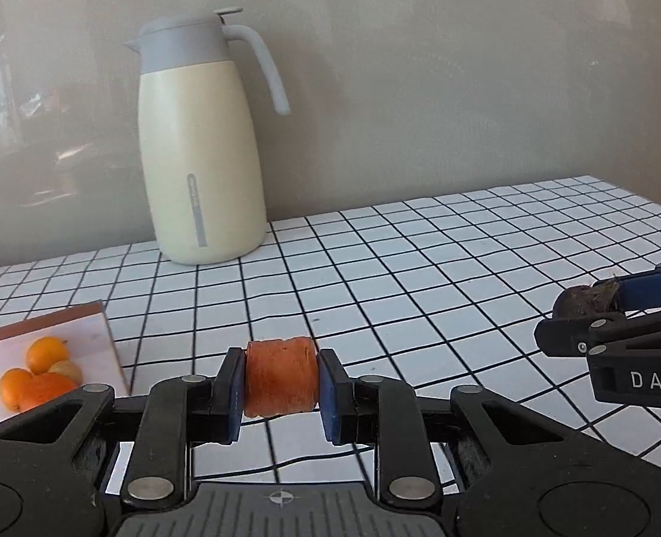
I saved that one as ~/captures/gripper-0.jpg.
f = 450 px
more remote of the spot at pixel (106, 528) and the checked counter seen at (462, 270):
checked counter seen at (462, 270)
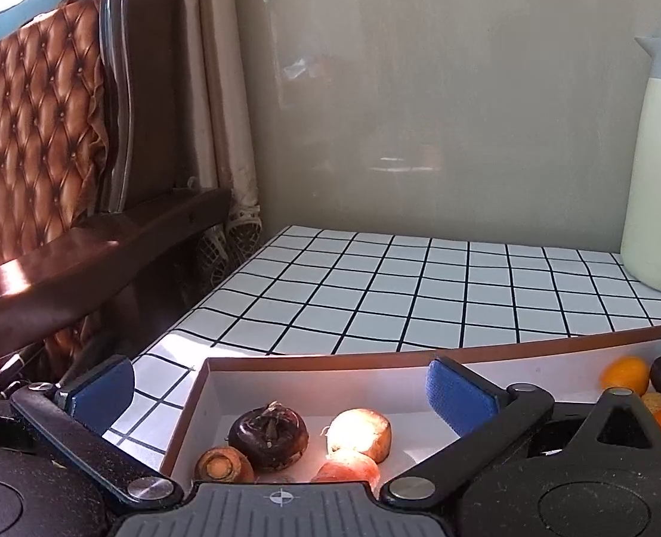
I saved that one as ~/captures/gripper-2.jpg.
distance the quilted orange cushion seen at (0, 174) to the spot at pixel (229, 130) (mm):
341
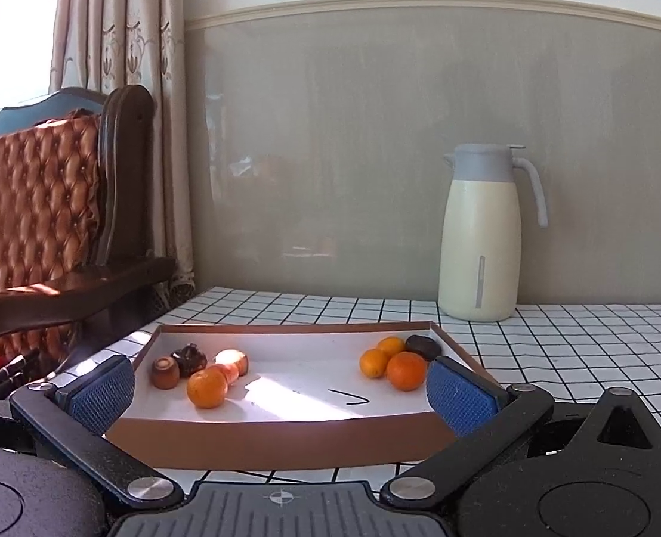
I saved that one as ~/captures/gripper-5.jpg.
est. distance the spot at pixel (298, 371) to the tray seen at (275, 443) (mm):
186
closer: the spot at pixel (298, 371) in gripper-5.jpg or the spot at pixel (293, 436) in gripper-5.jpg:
spot at pixel (293, 436) in gripper-5.jpg
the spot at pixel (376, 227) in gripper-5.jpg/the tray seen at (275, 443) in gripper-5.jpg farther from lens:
spot at pixel (376, 227) in gripper-5.jpg
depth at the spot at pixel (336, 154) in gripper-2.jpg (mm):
583
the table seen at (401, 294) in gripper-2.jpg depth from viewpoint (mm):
421
